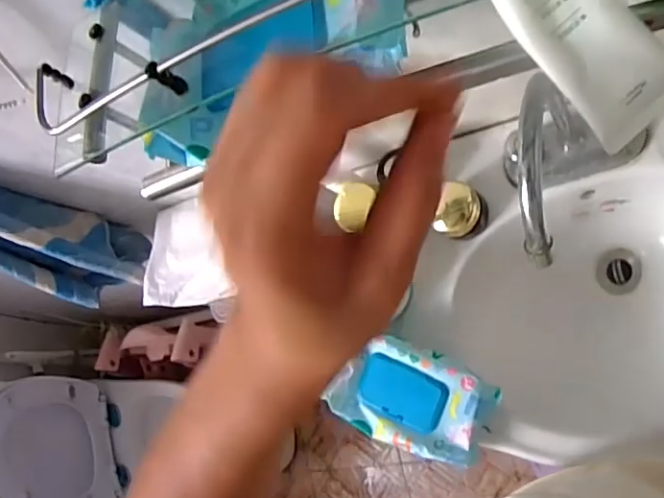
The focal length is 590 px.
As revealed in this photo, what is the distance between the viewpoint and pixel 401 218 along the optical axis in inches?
6.88

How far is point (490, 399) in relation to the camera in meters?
0.610

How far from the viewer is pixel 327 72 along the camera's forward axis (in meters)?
0.160

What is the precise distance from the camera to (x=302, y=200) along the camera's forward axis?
15.6 centimetres

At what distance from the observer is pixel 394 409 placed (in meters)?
0.648

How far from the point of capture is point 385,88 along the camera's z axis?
157 mm

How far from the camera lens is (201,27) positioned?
1.262 ft

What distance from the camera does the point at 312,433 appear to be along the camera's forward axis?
1655 mm

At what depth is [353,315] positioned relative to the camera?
0.190 meters
